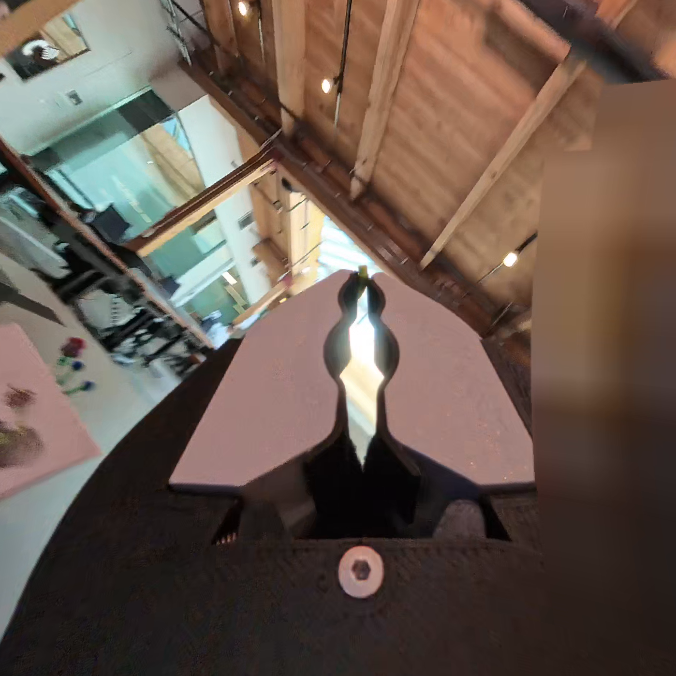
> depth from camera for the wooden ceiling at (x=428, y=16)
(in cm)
approximately 262.3 cm
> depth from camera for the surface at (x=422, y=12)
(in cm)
approximately 262.7 cm
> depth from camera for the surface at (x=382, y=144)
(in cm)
approximately 401.1 cm
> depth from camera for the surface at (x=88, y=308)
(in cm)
approximately 444.0 cm
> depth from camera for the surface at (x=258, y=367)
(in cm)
approximately 8.9 cm
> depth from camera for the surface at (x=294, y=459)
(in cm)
approximately 7.0 cm
